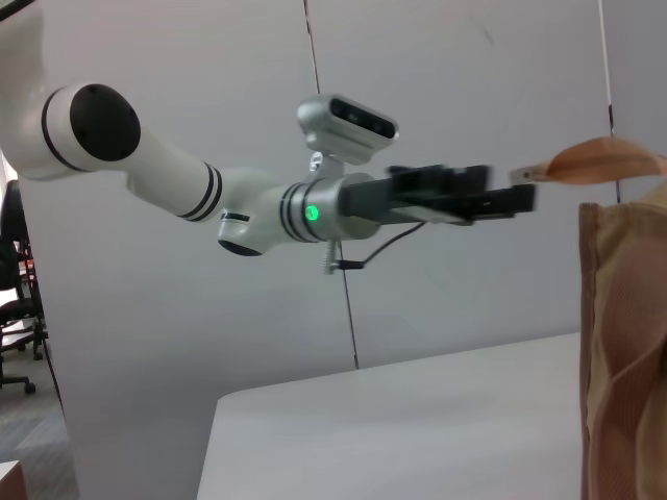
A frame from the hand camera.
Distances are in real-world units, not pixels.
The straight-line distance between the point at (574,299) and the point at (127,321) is 607 mm.
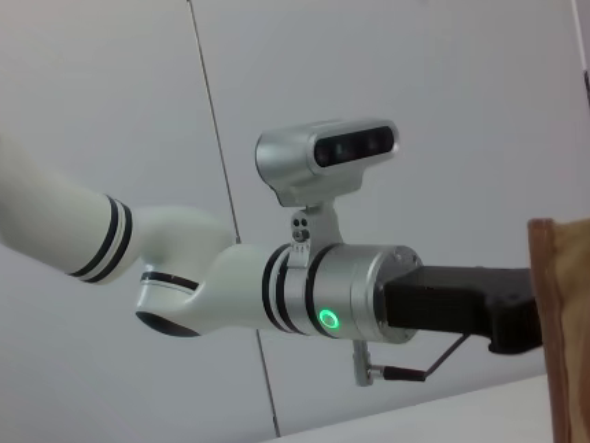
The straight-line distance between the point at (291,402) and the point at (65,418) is 230 mm.
